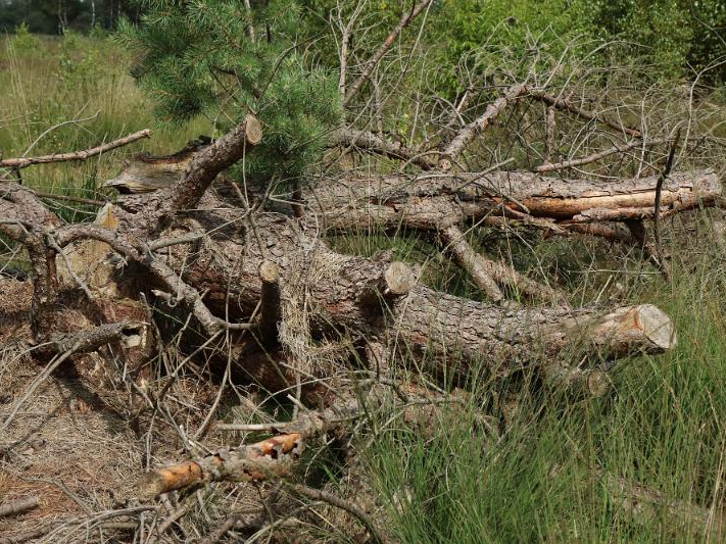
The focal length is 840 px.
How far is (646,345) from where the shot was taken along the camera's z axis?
265cm

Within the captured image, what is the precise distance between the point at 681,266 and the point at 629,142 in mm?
1120

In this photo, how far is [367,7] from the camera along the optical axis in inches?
301

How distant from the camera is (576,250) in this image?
454cm

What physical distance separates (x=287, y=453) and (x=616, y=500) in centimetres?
87

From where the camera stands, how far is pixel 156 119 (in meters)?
3.89

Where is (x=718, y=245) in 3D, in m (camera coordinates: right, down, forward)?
(1.58, -0.12, 3.73)

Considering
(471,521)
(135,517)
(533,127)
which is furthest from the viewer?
(533,127)

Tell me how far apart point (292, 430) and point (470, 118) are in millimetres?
3100

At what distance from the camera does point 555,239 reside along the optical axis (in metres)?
4.37

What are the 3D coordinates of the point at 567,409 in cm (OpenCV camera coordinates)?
(56, 38, 232)

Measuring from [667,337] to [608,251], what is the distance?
6.09 feet

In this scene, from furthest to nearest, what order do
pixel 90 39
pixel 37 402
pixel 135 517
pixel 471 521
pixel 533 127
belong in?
pixel 90 39, pixel 533 127, pixel 37 402, pixel 135 517, pixel 471 521

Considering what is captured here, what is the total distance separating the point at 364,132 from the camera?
14.5 feet

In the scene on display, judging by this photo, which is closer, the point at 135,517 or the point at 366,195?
the point at 135,517

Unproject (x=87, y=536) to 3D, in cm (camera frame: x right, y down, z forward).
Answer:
(-81, 78, 247)

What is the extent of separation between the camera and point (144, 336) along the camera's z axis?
11.5 feet

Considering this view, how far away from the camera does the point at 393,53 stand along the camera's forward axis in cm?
721

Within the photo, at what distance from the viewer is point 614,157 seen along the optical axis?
16.4 feet

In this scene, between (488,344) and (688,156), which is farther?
(688,156)

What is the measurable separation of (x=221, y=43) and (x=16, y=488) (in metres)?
1.96

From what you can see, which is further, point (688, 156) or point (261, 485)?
point (688, 156)

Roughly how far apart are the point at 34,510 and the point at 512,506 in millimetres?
1720
